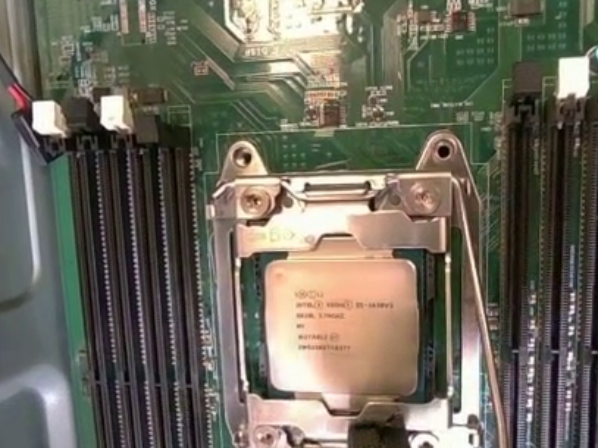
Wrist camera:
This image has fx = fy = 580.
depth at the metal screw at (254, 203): 162mm.
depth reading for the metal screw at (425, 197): 153mm.
